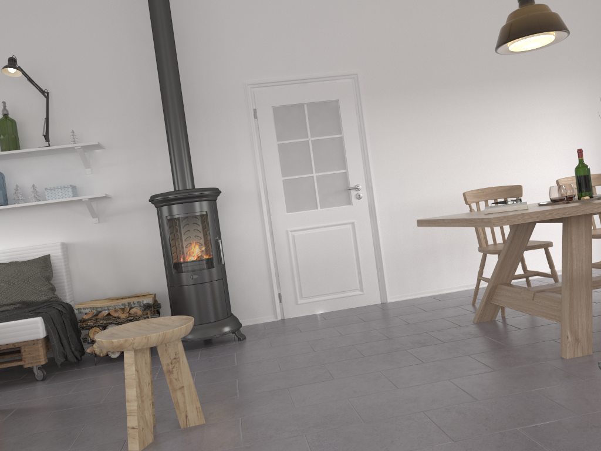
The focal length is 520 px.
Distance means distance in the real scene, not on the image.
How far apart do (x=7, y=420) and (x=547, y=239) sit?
4526 millimetres

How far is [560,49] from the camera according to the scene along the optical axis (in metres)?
4.91

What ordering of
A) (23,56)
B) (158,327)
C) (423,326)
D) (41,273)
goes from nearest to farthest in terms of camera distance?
(158,327) → (423,326) → (41,273) → (23,56)

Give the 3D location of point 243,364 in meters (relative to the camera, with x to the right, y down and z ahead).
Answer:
(-0.36, 0.87, 3.27)

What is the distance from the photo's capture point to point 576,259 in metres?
2.76

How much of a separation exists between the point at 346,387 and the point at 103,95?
318cm

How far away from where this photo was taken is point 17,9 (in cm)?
423

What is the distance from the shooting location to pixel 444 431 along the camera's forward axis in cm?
197

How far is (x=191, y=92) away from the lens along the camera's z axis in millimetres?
4433

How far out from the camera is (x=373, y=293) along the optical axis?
15.3 ft

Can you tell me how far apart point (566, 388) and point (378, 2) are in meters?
3.66

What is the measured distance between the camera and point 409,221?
4.71m

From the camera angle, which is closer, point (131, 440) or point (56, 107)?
point (131, 440)

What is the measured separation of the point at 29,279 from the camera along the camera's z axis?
152 inches

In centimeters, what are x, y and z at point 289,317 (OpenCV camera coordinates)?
(-10, 80, 456)

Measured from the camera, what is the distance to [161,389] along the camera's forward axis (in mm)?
2986

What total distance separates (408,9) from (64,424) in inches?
166

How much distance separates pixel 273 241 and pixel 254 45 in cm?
170

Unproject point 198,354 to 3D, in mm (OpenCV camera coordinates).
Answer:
(-722, 913, 3688)

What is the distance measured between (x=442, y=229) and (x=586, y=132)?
1708 millimetres

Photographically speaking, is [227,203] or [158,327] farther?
[227,203]

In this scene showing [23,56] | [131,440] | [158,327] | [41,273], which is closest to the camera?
[131,440]

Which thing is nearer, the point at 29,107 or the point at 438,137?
the point at 29,107
